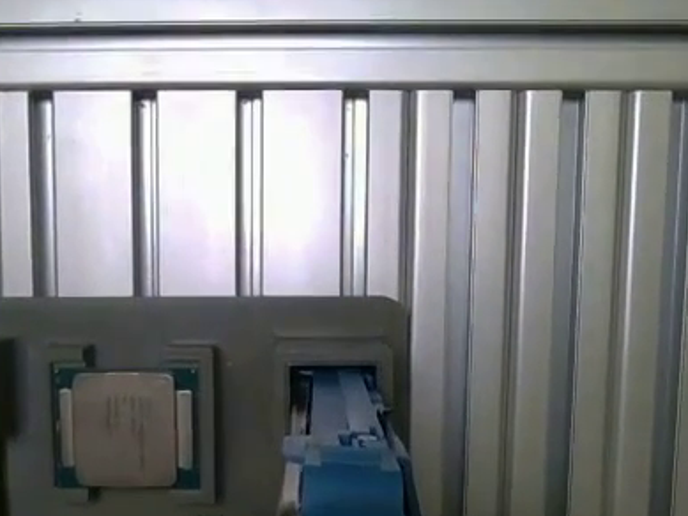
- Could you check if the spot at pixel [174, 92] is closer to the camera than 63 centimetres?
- yes
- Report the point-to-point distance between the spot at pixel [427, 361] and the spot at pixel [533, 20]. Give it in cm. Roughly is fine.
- About 13 centimetres, straight-line.
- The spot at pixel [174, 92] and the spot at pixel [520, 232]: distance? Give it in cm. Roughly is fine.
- Roughly 14 centimetres in a straight line.
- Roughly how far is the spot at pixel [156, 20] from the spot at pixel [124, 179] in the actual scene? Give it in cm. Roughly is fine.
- It's about 6 centimetres.
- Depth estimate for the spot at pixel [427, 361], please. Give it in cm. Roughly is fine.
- Roughly 27 centimetres from the viewpoint.
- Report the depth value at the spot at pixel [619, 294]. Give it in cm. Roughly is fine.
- Roughly 27 centimetres from the viewpoint.
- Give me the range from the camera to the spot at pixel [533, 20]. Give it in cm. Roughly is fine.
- Roughly 27 centimetres.
